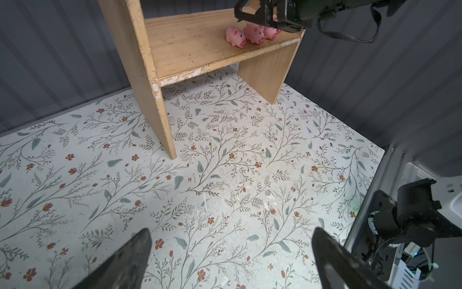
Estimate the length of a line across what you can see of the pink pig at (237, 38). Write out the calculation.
Actual size ≈ 4.6 cm
Edge pixels: (226, 31), (245, 43)
Size in pixels = √((245 − 226)² + (43 − 31)²) = 22 px
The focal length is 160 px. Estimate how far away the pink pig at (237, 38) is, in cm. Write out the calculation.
Distance = focal length × actual size ÷ size in pixels = 160 × 4.6 ÷ 22 = 33.5 cm
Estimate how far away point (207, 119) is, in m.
0.51
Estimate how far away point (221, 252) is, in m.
0.32
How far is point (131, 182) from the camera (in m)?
0.37
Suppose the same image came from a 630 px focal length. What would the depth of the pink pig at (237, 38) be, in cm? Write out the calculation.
Distance = focal length × actual size ÷ size in pixels = 630 × 4.6 ÷ 22 = 131.7 cm
